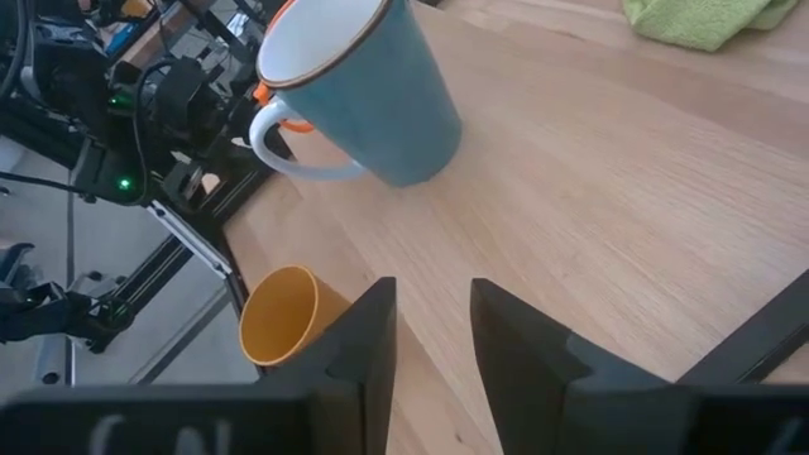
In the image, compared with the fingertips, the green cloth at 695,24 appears higher.
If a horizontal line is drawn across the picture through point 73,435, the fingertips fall above it.
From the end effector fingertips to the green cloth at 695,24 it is 442 mm.
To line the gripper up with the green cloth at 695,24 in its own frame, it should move 266 mm to the right and 99 mm up.
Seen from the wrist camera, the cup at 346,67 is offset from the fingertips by 40 mm to the left.
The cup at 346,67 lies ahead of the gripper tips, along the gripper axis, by 125 mm.
